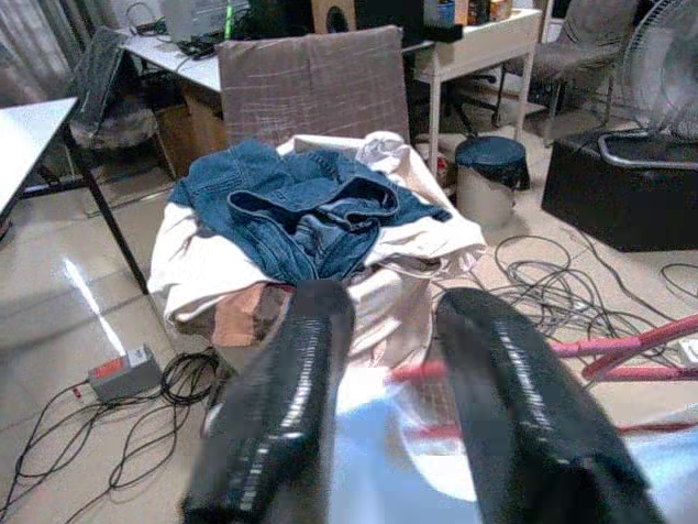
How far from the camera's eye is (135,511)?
3.352 ft

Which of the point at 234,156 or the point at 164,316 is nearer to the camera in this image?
the point at 164,316

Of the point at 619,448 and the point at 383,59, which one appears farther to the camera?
the point at 383,59

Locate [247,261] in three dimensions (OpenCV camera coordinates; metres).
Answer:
(-0.121, 0.000, 0.530)

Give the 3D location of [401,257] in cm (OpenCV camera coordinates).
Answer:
(6.7, -0.5, 55.9)

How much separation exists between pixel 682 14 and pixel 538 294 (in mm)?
899

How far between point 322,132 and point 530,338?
861mm

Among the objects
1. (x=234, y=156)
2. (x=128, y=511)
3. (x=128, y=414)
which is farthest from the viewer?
(x=128, y=414)

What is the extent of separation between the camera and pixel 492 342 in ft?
0.237

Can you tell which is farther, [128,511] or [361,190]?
[128,511]

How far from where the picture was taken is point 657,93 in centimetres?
139.6

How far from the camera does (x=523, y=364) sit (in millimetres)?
66

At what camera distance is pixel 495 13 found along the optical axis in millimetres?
1555

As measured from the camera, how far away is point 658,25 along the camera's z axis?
128.9 centimetres

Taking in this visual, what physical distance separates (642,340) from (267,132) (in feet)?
2.702

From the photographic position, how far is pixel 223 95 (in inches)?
34.15

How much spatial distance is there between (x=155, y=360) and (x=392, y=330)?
0.916 meters

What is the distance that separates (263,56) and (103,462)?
1.055 metres

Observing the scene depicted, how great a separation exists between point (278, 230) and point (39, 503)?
103.6cm

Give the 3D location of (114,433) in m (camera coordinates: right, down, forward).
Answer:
(-0.631, 0.462, 1.185)

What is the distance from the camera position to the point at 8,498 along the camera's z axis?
1.075 m

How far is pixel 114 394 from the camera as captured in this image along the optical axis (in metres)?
1.255

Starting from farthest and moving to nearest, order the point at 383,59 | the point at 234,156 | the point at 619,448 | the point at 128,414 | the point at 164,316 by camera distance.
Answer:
the point at 128,414 → the point at 383,59 → the point at 234,156 → the point at 164,316 → the point at 619,448
